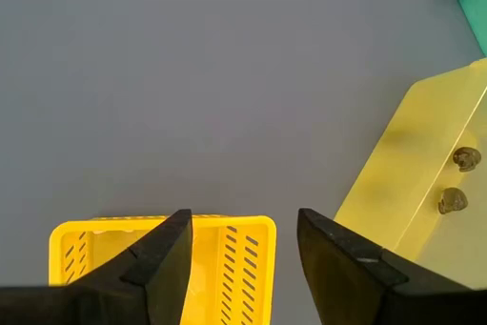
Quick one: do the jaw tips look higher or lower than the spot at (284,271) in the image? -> Higher.
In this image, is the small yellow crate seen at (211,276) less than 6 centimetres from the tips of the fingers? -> No.
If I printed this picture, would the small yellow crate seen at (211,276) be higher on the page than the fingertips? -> No.
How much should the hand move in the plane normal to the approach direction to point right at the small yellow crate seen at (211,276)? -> Left by 1.7 centimetres / down by 9.6 centimetres.
